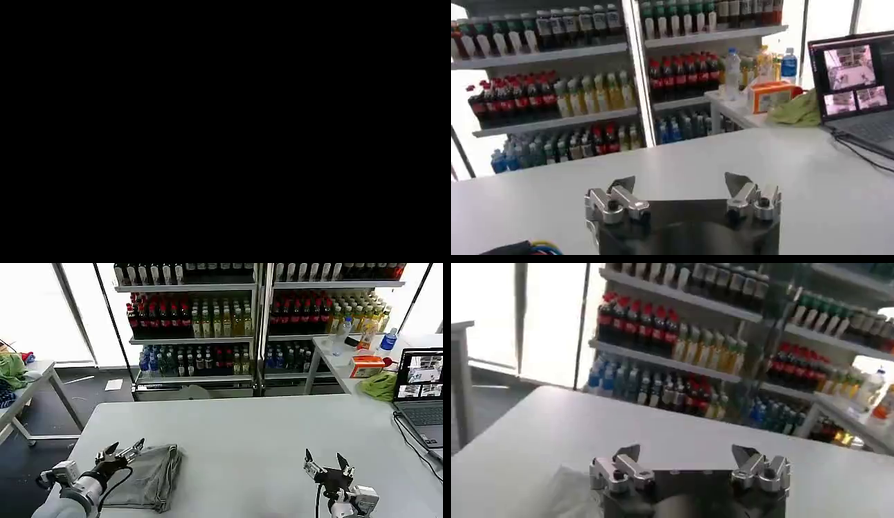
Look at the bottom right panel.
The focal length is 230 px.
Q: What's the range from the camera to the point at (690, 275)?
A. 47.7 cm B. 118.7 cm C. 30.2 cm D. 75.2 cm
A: B. 118.7 cm
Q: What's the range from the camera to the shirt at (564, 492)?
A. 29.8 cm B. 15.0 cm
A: A. 29.8 cm
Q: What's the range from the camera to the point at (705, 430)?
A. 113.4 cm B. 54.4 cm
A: B. 54.4 cm
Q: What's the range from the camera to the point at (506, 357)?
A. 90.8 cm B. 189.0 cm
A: B. 189.0 cm
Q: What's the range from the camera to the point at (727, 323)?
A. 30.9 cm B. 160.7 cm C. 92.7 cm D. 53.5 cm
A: B. 160.7 cm
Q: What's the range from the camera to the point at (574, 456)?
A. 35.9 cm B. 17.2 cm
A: A. 35.9 cm
